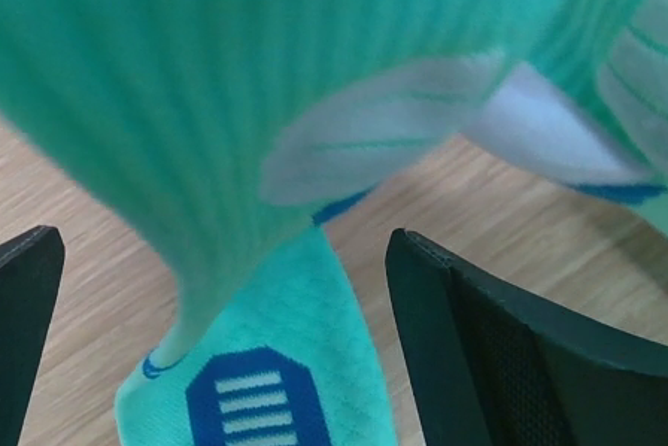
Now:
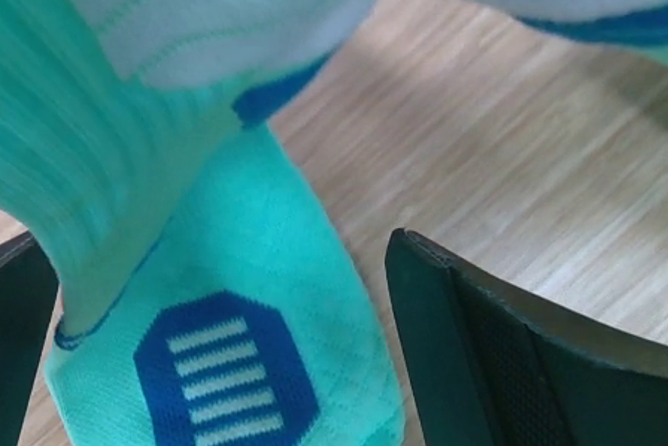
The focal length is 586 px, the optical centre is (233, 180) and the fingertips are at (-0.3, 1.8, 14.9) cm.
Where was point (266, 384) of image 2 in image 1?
[291, 428]
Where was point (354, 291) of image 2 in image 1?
[370, 362]
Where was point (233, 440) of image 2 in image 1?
out of view
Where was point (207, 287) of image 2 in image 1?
[252, 342]
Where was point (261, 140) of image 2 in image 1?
[316, 233]
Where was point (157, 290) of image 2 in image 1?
[215, 340]
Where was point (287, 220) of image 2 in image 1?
[324, 297]
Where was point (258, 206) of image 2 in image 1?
[303, 283]
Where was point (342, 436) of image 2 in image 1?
out of view
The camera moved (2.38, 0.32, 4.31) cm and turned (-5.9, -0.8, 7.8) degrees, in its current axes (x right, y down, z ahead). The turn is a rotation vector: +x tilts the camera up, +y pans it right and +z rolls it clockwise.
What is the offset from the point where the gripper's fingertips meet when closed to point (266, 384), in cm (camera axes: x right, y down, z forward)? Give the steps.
Match in image 1: (291, 428)
Lens distortion: small
With the camera's turn undone = (291, 428) rotated by (5.9, 0.8, -7.8) degrees = (325, 350)
Parallax in x = 325 - 266 = 59 px
Pixels from centre = 325 - 233 = 92 px
Depth = (focal length * move right - pixels from centre * move ahead) / parallax = (586 * 2.38 - 92 * 4.31) / 59 = (1394.68 - 396.52) / 59 = 998.16 / 59 = 16.9 cm
Right of the camera = (x - centre x) * depth / focal length = (266 - 233) * 16.9 / 586 = 1.0 cm
Down from the camera = (y - centre y) * depth / focal length = (384 - 180) * 16.9 / 586 = 5.9 cm
From the fingertips = (right, down, depth) - fingertips = (1.0, 5.9, 16.9) - (-0.3, 1.8, 14.9) = (1.3, 4.1, 2.0) cm
Is that point where the fingertips would close? no
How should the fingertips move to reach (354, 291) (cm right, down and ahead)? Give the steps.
Match in image 1: (370, 362)
Lens distortion: small
With the camera's turn undone = (370, 362) rotated by (5.9, 0.8, -7.8) degrees = (394, 278)
Parallax in x = 394 - 354 = 40 px
Pixels from centre = 394 - 233 = 161 px
Depth = (focal length * move right - pixels from centre * move ahead) / parallax = (586 * 2.38 - 161 * 4.31) / 40 = (1394.68 - 693.91) / 40 = 700.77 / 40 = 17.5 cm
Right of the camera = (x - centre x) * depth / focal length = (354 - 233) * 17.5 / 586 = 3.6 cm
Down from the camera = (y - centre y) * depth / focal length = (291 - 180) * 17.5 / 586 = 3.3 cm
From the fingertips = (right, down, depth) - fingertips = (3.6, 3.3, 17.5) - (-0.3, 1.8, 14.9) = (3.9, 1.5, 2.6) cm
Is that point where the fingertips would close? no
